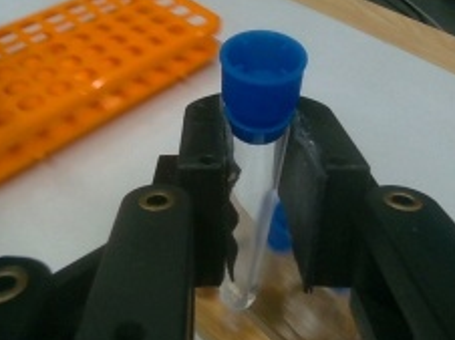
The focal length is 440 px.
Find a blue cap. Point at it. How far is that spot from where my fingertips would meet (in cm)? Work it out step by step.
Where the fingertips would meet: at (245, 135), depth: about 11.2 cm
Blue cap: at (262, 55), depth: about 7.2 cm
Forward = object depth - fingertip depth = 7.2 - 11.2 = -4.0 cm
Right of the fingertips: about 0.0 cm
Down from the fingertips: about -1.6 cm
Distance = sqrt(forward^2 + right^2 + down^2) = sqrt((-4.0)^2 + 0.0^2 + (-1.6)^2) = 4.3 cm
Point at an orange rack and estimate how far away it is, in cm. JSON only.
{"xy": [65, 67], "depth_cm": 33.6}
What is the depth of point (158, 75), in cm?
37.0
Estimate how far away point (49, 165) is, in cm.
32.7
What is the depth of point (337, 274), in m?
0.079
